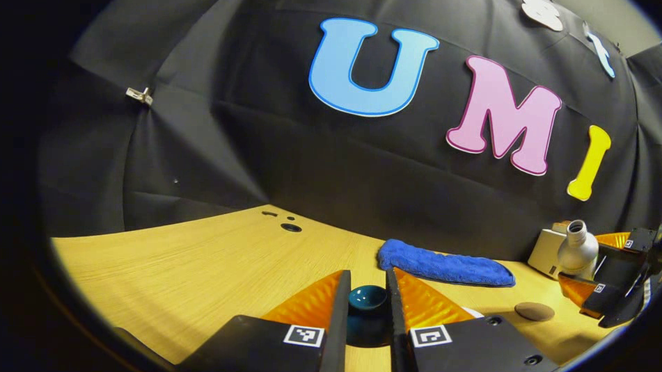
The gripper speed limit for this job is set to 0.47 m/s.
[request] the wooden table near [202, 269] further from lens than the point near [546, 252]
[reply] no
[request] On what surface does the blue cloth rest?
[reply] The blue cloth rests on the wooden table.
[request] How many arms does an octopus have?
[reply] An octopus has eight arms.
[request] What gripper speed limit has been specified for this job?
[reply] 0.47 m/s
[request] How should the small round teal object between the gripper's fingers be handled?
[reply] Grip it gently and keep it steady
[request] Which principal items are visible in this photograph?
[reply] Table, cloth, letters, grippers, small round teal object
